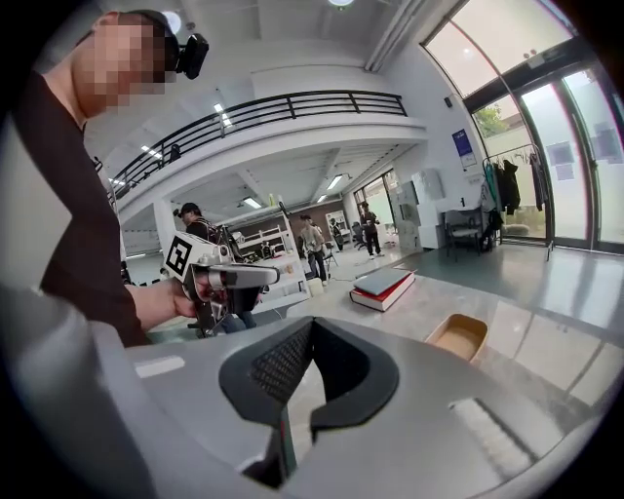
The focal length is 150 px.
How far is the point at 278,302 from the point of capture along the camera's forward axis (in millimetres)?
2526

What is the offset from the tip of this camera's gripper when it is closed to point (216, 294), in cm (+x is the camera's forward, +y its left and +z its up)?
(10.8, 16.0, -3.2)

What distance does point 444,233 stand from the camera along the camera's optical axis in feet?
8.16

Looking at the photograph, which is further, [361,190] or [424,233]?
[361,190]

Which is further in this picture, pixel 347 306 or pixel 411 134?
pixel 411 134

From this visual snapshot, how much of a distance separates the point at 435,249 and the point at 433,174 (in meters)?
1.57

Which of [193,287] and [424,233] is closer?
[193,287]

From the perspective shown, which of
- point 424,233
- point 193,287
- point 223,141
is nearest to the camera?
point 193,287

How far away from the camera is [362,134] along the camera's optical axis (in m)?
2.09

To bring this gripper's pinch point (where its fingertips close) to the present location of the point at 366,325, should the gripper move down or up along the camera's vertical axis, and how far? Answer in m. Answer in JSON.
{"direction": "down", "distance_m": 0.219}

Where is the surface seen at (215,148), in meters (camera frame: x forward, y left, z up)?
(1.712, 1.485, 1.435)

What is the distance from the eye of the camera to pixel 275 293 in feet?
10.13

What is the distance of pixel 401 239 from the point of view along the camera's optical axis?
363.9 cm

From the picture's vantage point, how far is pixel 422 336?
1.019 ft

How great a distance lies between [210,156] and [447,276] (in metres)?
3.85

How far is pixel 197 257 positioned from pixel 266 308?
8.238ft

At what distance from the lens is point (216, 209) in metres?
4.03

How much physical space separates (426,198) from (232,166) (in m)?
3.65

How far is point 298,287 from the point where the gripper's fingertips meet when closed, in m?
3.21

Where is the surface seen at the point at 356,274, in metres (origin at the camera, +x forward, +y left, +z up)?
(3.354, -0.966, -0.703)

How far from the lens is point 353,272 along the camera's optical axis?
140.06 inches

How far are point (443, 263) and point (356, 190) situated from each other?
382.0 centimetres

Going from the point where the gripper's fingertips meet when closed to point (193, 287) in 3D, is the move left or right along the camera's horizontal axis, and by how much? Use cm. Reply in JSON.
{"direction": "left", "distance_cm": 17.2}

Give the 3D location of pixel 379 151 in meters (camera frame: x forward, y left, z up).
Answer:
(3.273, -1.675, 2.428)

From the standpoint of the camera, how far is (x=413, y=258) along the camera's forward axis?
8.443 feet

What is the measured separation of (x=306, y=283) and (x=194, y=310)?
2.22 meters

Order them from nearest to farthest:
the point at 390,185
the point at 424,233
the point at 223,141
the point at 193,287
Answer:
1. the point at 193,287
2. the point at 223,141
3. the point at 424,233
4. the point at 390,185
